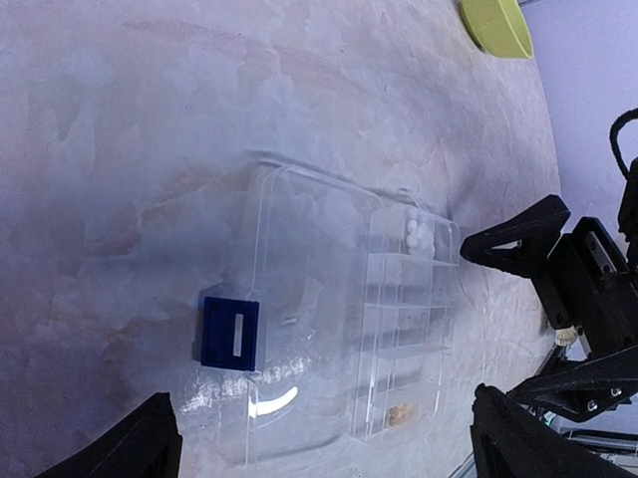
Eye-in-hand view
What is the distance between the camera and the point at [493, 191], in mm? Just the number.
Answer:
299
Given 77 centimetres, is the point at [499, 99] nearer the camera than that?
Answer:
Yep
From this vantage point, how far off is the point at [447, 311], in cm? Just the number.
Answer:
22.9
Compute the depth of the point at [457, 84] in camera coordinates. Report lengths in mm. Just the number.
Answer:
265
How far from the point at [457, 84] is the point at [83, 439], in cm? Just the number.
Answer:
33.2
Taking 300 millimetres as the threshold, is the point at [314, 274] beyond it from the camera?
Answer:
Nope
